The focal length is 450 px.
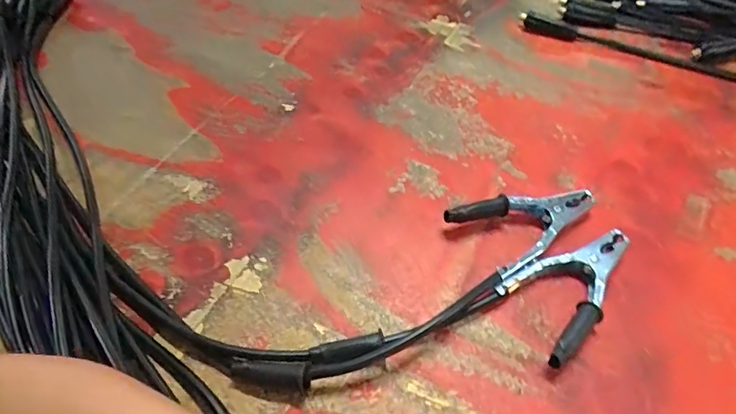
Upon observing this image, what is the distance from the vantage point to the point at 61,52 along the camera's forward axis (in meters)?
0.644

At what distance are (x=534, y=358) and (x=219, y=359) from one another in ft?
0.841

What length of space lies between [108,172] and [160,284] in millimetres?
170

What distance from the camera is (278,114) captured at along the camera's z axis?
0.548m

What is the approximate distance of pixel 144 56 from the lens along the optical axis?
669 millimetres

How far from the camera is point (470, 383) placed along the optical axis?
0.362 m

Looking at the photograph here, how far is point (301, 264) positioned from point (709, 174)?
1.463ft

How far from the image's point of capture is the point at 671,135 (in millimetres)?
532

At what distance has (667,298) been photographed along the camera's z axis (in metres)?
0.401

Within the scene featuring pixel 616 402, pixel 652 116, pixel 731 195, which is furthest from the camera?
pixel 652 116

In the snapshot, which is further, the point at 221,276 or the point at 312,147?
the point at 312,147

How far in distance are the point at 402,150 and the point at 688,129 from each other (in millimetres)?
337

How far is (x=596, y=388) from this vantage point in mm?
359

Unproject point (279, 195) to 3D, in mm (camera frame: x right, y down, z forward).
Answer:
(-92, -12, 475)

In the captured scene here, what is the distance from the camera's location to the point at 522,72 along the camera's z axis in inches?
23.51

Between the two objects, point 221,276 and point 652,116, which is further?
point 652,116

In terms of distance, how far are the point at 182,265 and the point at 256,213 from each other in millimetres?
86

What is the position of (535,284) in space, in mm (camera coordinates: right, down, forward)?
(154, 71, 418)

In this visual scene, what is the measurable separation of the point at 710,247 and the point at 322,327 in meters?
0.378

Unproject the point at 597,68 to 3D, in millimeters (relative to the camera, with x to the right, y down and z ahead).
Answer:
(306, -184, 606)

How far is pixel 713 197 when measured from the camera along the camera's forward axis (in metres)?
0.474

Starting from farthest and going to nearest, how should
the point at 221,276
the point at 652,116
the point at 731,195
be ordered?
the point at 652,116, the point at 731,195, the point at 221,276

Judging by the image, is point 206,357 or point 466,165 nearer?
point 206,357
